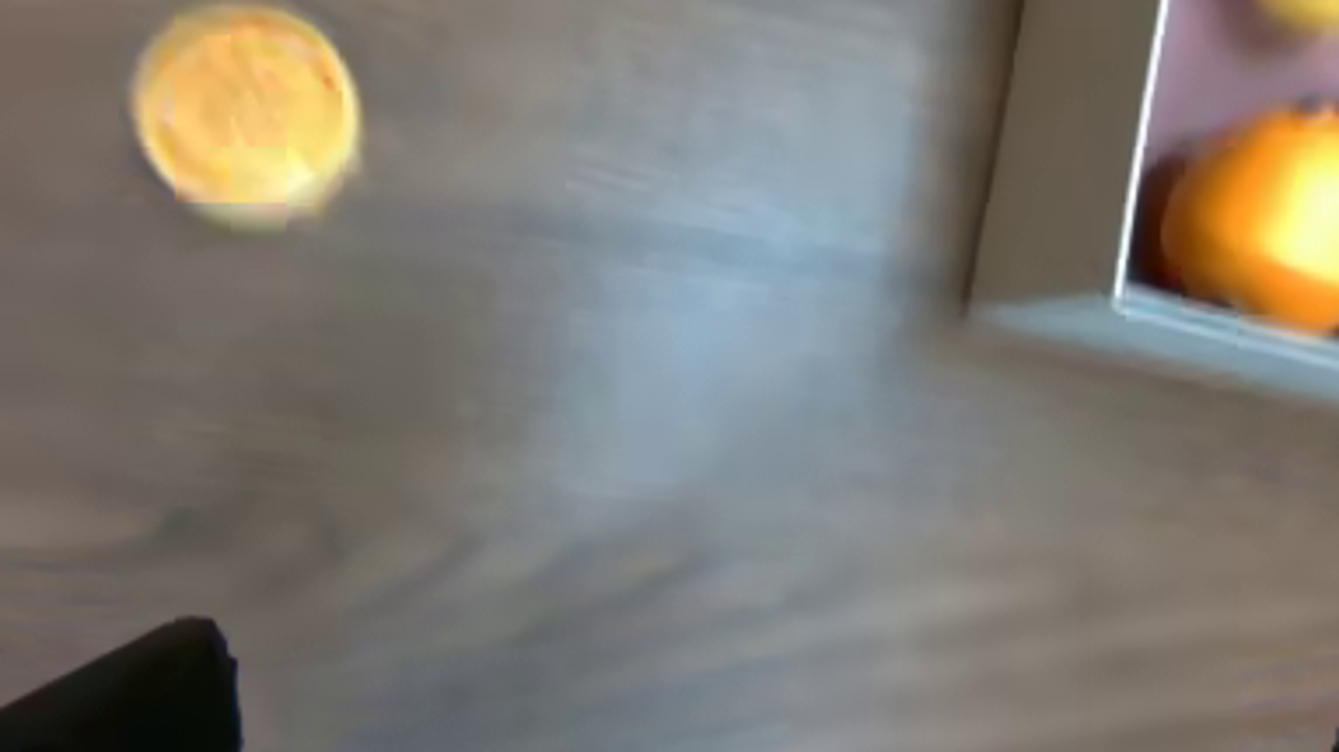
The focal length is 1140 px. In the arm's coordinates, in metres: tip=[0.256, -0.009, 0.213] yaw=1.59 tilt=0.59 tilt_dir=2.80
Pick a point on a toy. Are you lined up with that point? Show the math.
Toy: pixel (1330, 232)
Spot straight below the gripper: (599, 468)
Gap right in the image: about 0.185 m
Gap up in the image: about 0.065 m
Image right, in the arm's axes = (cos(yaw), sin(yaw)) = (cos(1.59), sin(1.59)) = (-0.019, 1.000)
Image up, in the arm's axes = (-sin(yaw), cos(yaw)) = (-1.000, -0.019)
Move = gap right * image right + gap up * image up = 0.185 * (-0.019, 1.000) + 0.065 * (-1.000, -0.019) = (-0.069, 0.184) m
New position = tip + move = (0.256, -0.009) + (-0.069, 0.184) = (0.187, 0.175) m
Distance to move = sqrt((-0.069)^2 + 0.184^2) = 0.197 m
Lined up (within 0.02 m)? 0.197 >= 0.02, so no
